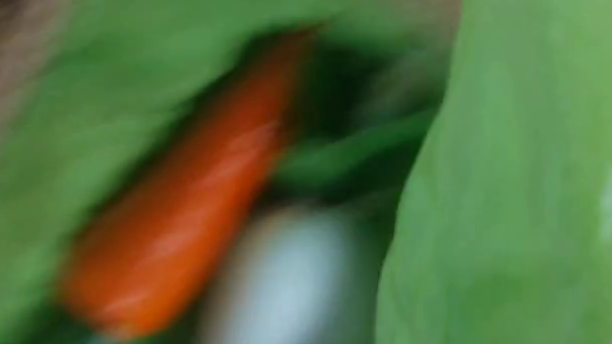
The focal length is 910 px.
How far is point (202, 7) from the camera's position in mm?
266

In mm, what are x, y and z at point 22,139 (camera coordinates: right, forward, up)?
(-75, 235, 9)

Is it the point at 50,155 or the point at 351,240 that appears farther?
the point at 351,240

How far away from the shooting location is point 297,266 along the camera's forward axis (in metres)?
0.287

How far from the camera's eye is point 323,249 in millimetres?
287

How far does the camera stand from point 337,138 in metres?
0.285

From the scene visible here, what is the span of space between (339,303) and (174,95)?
8.2cm

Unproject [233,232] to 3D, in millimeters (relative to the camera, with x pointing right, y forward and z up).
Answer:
(-23, 292, -20)

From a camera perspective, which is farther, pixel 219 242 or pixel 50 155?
pixel 219 242

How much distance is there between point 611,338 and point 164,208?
7.99 inches

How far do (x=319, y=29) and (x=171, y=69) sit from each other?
1.77 inches

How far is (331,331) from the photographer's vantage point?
28.7cm

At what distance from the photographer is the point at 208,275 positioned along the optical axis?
0.974 ft

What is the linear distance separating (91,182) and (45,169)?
0.022 metres

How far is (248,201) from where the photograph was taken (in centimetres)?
28.7

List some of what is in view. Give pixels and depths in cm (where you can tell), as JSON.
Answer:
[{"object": "carrot", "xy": [191, 213], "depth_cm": 27.7}, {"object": "gourd", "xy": [605, 223]}]

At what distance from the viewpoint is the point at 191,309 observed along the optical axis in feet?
0.998
